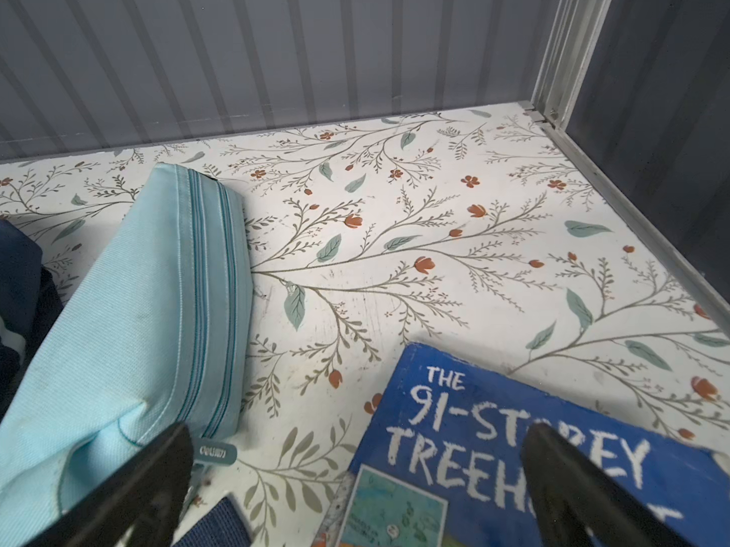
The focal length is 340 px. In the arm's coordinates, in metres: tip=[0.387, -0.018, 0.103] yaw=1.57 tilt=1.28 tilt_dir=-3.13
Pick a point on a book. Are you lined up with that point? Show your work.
Book: at (433, 496)
Where the gripper would land if lowered straight down: (367, 503)
Error right in the picture ≈ 0.027 m
Error up in the picture ≈ 0.001 m
Picture right, in the arm's axes = (cos(yaw), sin(yaw)) = (cos(1.57), sin(1.57)) = (0.001, 1.000)
Picture up, in the arm's axes = (-sin(yaw), cos(yaw)) = (-1.000, 0.001)
Move = error right × picture right + error up × picture up = 0.027 × (0.001, 1.000) + 0.001 × (-1.000, 0.001) = (-0.001, 0.027) m
Goal = tip + move = (0.387, -0.018) + (-0.001, 0.027) = (0.386, 0.009) m
Distance to move = √((-0.001)² + 0.027²) = 0.027 m
Lined up (within 0.02 m)? 0.027 ≥ 0.02, so no
